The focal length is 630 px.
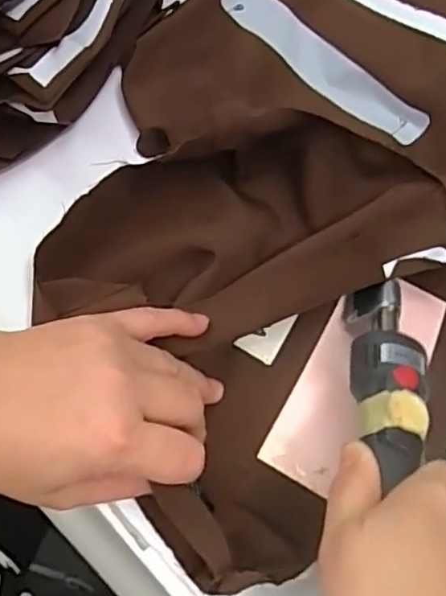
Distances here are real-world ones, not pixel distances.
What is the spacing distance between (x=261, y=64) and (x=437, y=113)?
13.6 centimetres

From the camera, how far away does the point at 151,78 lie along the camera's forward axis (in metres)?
0.443

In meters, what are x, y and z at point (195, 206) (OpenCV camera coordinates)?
(-0.018, -0.061, 0.404)

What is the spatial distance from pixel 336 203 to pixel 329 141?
0.150 ft

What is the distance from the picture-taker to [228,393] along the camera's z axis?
1.259ft

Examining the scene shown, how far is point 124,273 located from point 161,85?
0.154 m

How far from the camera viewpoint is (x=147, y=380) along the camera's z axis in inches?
12.29

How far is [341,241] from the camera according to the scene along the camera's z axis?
38.4cm

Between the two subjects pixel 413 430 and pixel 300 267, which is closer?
pixel 413 430

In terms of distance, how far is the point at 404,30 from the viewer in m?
0.450

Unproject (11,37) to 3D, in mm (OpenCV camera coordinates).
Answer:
(-135, -165, 366)

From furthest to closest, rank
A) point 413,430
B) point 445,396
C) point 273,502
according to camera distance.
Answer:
point 445,396, point 273,502, point 413,430

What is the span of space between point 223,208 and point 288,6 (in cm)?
19.5

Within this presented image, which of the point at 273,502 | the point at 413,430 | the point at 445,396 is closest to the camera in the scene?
the point at 413,430

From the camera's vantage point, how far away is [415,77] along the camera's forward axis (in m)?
0.446

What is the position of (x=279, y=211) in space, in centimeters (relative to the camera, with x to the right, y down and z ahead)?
(3.7, -6.0, 42.4)

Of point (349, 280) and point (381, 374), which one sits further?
point (349, 280)

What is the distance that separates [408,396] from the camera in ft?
1.064

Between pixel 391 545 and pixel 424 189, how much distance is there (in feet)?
0.689

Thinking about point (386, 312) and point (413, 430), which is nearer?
point (413, 430)

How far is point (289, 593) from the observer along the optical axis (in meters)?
0.344

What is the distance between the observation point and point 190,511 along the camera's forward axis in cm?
31.3

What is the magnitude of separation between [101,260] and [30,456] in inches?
5.32
